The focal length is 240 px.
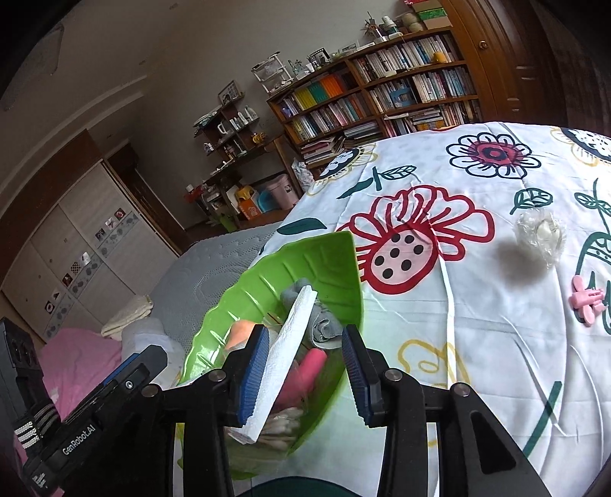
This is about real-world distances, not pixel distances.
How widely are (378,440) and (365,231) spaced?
0.21 metres

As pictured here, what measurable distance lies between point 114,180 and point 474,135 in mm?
3516

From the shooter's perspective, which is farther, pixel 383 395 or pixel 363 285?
pixel 363 285

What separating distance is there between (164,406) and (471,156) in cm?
40.3

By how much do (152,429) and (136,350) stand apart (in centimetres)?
91.2

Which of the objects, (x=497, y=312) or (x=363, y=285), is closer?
(x=497, y=312)

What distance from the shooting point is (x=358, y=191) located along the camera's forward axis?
335 millimetres

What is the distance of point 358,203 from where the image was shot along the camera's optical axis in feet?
1.02

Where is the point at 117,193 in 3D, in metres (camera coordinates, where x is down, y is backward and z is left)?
(-0.989, -2.213, 2.499)

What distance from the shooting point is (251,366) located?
86mm

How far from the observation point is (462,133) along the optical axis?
0.30 metres

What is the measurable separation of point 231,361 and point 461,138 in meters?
0.44

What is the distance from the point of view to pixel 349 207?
0.32 metres

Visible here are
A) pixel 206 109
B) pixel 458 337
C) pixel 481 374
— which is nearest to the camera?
pixel 481 374

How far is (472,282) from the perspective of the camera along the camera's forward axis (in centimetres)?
15.4

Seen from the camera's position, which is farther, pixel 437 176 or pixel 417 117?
pixel 417 117

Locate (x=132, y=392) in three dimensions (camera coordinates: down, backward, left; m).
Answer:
(0.077, -0.102, 0.110)

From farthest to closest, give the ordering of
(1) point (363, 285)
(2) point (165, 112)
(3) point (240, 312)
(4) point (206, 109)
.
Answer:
(2) point (165, 112)
(4) point (206, 109)
(3) point (240, 312)
(1) point (363, 285)

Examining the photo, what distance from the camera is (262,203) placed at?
266.2 centimetres

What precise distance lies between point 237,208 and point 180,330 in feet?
6.84

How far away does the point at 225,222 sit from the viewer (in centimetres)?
290.2

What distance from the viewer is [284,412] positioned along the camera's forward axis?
0.439 ft

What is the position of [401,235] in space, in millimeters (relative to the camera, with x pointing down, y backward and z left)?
(-35, -230, -98)
